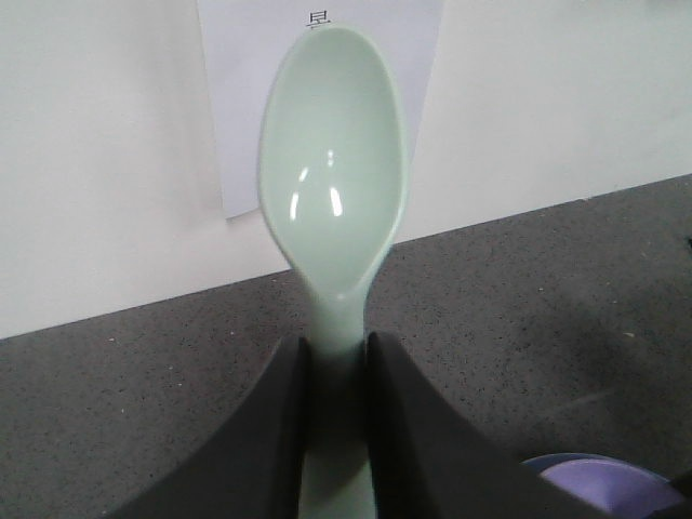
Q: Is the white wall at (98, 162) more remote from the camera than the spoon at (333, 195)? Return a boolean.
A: true
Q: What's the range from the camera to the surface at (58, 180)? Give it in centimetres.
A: 43.2 centimetres
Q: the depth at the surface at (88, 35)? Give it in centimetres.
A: 37.1 centimetres
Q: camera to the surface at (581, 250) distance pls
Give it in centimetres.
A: 60.5 centimetres
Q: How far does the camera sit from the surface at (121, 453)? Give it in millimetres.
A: 430 millimetres
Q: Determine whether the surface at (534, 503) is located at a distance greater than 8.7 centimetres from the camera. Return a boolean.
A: false
